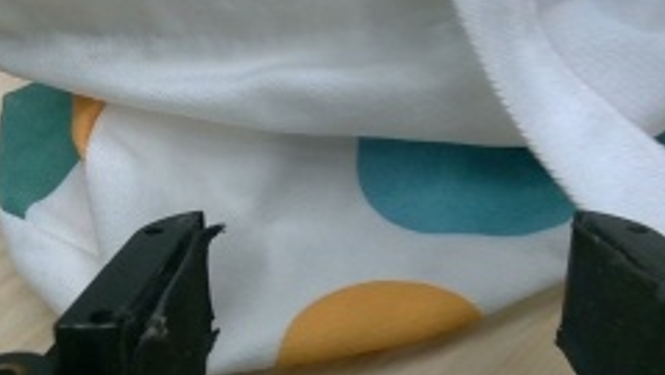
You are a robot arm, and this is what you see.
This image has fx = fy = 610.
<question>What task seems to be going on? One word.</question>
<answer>Grasping</answer>
<question>Please compute the straight-line distance between the point at (418, 206) and the spot at (377, 209).</question>
<answer>roughly 0.011 m</answer>
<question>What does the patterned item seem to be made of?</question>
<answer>Woven fabric</answer>
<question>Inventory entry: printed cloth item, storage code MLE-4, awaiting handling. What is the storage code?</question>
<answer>The storage code is MLE-4.</answer>
<question>Say the depth of the point at (313, 54).</question>
<answer>Maybe 0.146 m.</answer>
<question>Taking 0.4 m as the threshold, is the point at (427, 351) beyond it from the camera? Reply YES or NO.</question>
<answer>NO</answer>
<question>How far back from the lens is the spot at (377, 209)?</question>
<answer>Depth: 0.163 m.</answer>
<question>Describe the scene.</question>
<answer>A white fabric item with rounded teal, green and orange shapes lies in folds on a light, wood-like surface. A plain white section and a strip of cloth cover its upper part. Two black gripper fingers reach in from the lower left and right.</answer>
